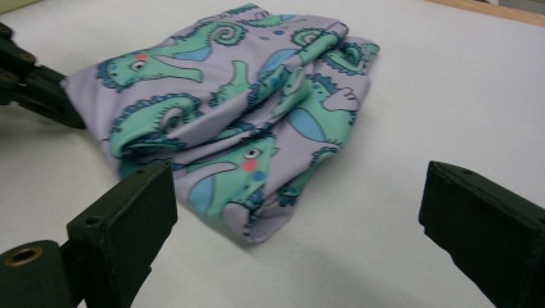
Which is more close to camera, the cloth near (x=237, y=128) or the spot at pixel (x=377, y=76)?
the cloth near (x=237, y=128)
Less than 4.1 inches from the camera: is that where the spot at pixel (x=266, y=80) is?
no
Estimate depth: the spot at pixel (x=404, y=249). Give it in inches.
5.5 inches
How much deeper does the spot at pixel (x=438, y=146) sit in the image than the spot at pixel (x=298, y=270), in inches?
1.9 inches
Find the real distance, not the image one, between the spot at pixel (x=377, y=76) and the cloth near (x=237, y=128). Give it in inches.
5.5 inches
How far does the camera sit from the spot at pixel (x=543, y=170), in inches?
6.7 inches
